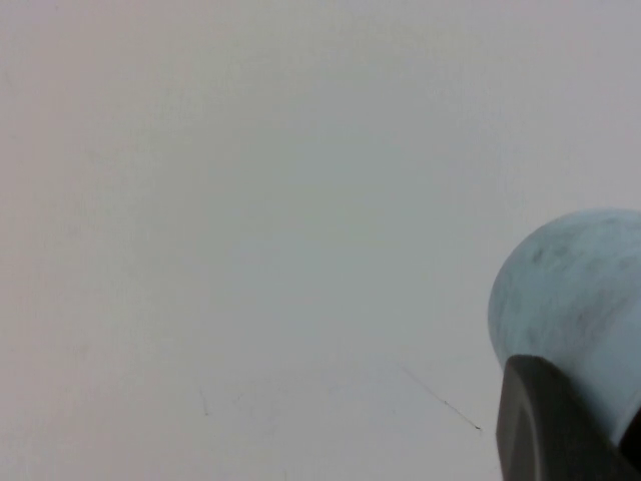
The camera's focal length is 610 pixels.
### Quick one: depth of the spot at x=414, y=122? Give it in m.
0.425 meters

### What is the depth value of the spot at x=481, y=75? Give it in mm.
422 millimeters

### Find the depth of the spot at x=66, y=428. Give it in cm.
41.9 centimeters

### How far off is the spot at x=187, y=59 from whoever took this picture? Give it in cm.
38.8 centimeters

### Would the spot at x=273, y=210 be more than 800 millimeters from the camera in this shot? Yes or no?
no

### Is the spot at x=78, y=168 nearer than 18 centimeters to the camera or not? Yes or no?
no

